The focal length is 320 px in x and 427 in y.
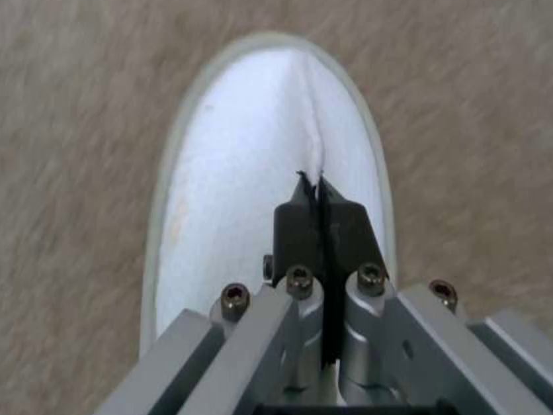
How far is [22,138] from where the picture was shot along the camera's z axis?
0.156 m

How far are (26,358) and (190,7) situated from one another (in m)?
0.158

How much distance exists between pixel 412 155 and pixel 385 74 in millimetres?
45

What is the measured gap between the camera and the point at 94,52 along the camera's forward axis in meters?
0.176

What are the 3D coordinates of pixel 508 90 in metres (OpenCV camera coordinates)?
(0.164, -0.062, 0.222)

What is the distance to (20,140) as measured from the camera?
0.156m

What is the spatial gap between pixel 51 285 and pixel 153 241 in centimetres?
4.2

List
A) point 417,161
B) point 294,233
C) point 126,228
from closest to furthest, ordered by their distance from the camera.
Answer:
point 294,233 → point 126,228 → point 417,161

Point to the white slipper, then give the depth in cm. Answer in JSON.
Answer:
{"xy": [251, 156], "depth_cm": 15.7}

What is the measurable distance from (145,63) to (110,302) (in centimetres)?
9.8

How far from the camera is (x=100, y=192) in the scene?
155mm

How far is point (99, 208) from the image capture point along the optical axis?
0.501 ft

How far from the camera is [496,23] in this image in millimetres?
241

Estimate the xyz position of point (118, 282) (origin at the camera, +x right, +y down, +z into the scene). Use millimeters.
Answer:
(-70, 25, 145)

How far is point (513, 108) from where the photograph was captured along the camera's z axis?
218 mm

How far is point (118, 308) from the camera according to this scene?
14.2cm

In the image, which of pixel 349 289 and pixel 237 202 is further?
pixel 237 202

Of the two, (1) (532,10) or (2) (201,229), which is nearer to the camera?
(2) (201,229)
